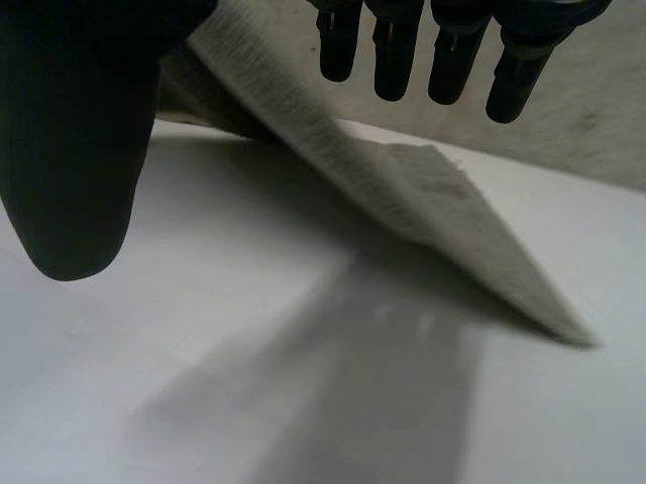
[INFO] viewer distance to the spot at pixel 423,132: 62.7 cm.
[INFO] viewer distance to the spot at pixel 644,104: 48.3 cm.
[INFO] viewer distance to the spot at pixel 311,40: 66.1 cm.
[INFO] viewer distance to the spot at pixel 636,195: 50.5 cm.
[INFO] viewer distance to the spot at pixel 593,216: 44.5 cm.
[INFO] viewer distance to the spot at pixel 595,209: 46.1 cm.
